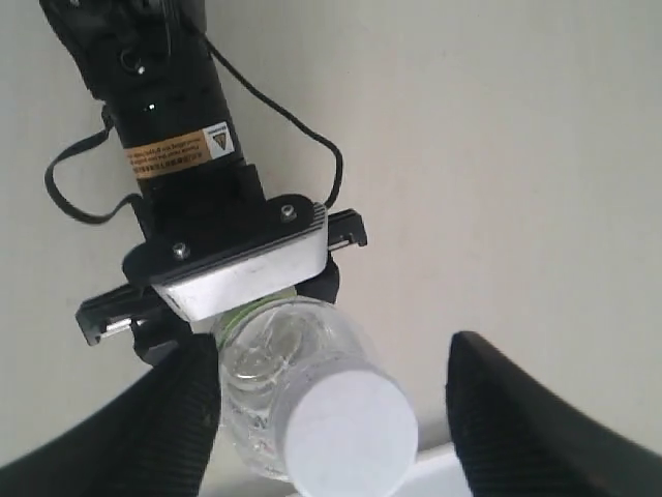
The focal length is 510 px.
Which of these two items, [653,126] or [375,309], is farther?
[653,126]

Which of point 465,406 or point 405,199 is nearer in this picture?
point 465,406

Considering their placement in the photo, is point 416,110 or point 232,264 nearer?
point 232,264

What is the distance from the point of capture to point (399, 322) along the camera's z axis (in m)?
0.378

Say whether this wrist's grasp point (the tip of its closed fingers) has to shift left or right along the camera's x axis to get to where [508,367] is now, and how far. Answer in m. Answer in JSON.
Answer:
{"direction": "right", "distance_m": 0.033}

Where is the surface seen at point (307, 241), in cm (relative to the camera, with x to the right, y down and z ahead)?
(-0.9, 0.5, 20.6)

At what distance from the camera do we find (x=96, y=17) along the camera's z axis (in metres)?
0.221

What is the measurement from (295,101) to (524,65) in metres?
0.198

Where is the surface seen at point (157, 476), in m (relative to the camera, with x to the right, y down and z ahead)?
(-0.027, 0.039, 0.082)

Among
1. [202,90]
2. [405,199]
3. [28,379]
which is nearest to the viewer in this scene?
[202,90]

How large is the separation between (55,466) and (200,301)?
0.134m

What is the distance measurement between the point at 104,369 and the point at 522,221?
1.066ft

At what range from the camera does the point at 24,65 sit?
0.353m

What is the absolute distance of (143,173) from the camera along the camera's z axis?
0.249 m

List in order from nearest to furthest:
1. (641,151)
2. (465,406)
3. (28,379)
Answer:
(465,406) < (28,379) < (641,151)

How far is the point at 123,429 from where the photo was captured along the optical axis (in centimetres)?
7.8

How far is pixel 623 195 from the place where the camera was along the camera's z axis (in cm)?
43.0

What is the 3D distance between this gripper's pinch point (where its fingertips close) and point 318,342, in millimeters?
61

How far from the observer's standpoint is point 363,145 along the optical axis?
39.3 centimetres

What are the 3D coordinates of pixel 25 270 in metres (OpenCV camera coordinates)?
(-0.199, 0.028, 0.336)

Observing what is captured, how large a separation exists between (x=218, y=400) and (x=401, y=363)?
10.69 inches

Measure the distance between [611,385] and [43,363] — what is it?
41.0 cm

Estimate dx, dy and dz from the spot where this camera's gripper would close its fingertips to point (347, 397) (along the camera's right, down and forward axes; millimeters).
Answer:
(3, 11, 16)

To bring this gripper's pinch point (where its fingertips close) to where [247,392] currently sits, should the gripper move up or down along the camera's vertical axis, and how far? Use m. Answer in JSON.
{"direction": "down", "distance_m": 0.023}

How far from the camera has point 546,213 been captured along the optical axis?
0.414m

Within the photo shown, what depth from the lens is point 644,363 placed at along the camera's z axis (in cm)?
40.9
